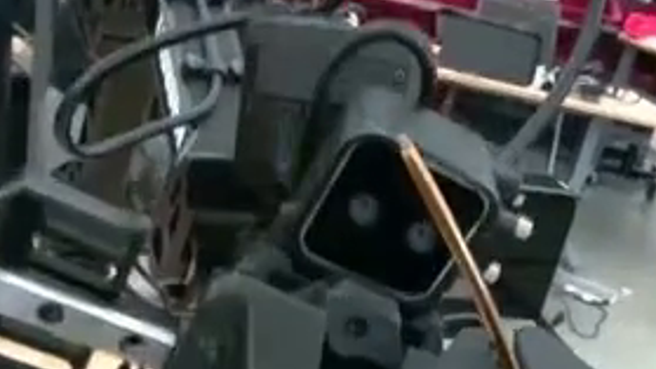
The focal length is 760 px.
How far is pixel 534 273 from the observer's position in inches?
111.49

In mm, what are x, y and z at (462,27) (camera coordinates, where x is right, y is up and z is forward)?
(580, 668, 3236)

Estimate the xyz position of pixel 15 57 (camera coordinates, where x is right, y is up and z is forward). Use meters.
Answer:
(-1.081, 0.440, 2.859)

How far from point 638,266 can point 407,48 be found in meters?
3.664

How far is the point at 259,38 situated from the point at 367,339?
0.374ft

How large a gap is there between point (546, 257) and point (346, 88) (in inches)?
106.16

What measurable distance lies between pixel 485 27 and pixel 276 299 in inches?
125.62

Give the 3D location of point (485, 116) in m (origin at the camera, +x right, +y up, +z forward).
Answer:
(0.749, 0.319, 3.539)

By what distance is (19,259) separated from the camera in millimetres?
195

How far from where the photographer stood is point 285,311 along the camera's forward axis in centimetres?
18.3

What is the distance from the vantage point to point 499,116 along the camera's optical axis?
11.572 feet

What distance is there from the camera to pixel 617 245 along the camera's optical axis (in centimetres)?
380.4

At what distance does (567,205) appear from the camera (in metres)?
2.724

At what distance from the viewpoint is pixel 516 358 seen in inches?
3.63

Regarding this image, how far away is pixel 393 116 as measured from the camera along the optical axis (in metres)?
0.221

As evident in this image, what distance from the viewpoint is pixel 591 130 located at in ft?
10.937
